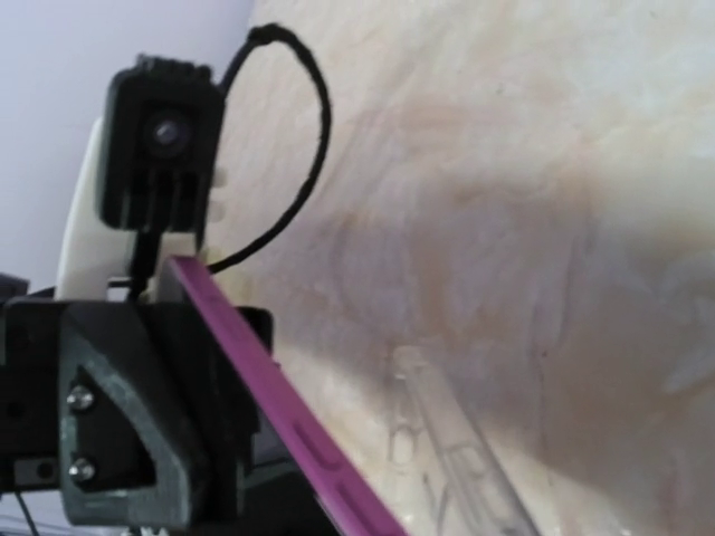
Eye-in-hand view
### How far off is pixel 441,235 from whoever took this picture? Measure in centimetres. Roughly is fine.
about 24 centimetres

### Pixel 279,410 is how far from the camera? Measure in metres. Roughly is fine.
about 0.09 metres

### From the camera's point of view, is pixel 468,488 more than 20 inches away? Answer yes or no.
no

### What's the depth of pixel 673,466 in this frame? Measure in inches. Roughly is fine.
about 5 inches

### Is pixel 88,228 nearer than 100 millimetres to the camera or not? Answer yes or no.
no

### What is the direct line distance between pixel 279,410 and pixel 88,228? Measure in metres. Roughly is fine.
about 0.12 metres

